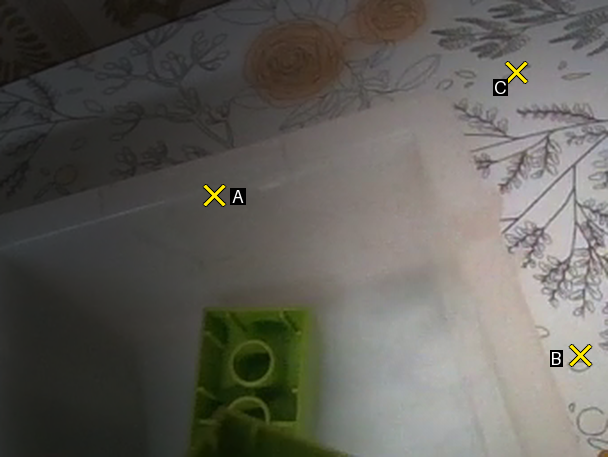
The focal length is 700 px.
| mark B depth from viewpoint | 202 millimeters |
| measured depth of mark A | 161 millimeters |
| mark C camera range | 246 millimeters |
